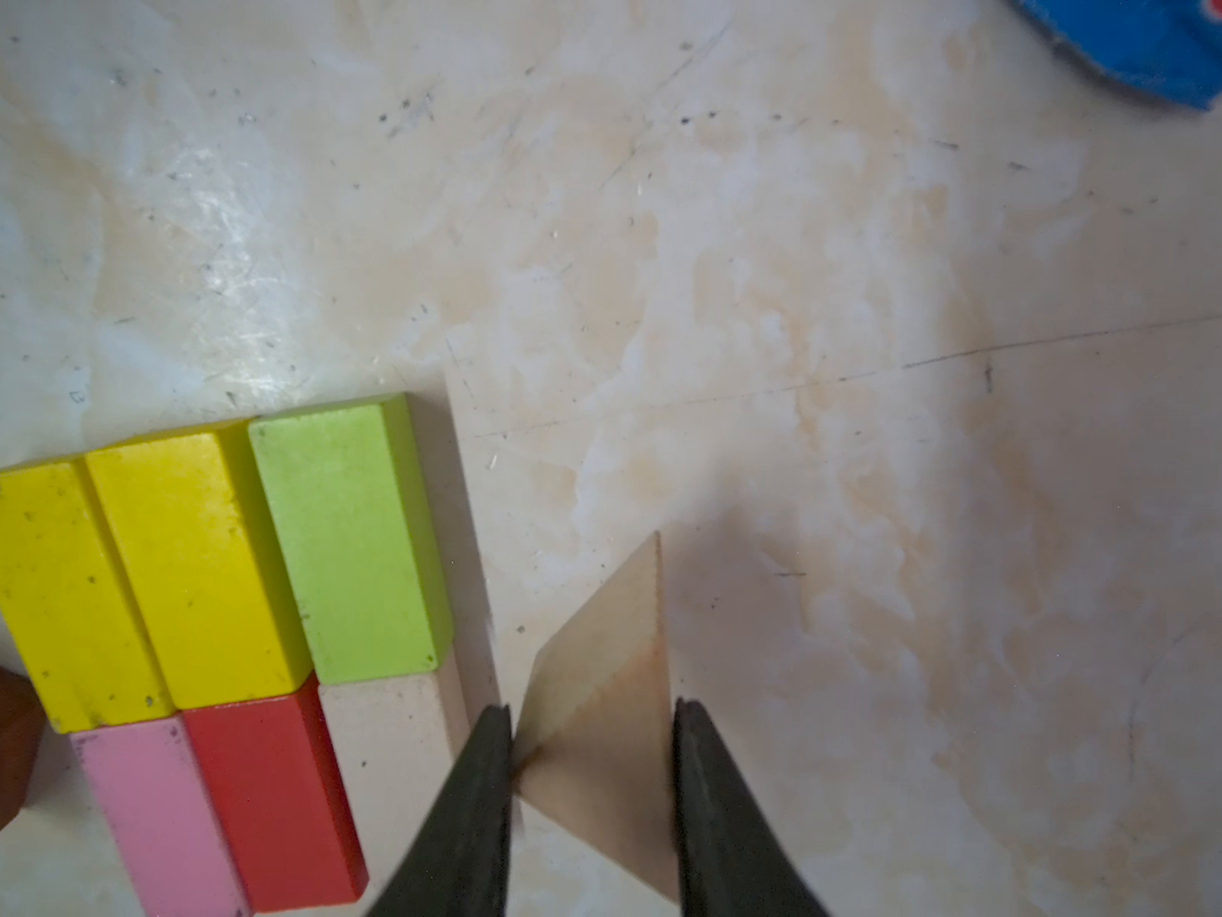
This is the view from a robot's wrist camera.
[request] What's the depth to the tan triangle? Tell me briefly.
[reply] I'd say 3.3 inches.
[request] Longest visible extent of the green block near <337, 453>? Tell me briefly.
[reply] It's about 2.4 inches long.
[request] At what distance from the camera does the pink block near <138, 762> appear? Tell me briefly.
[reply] The depth is 5.1 inches.
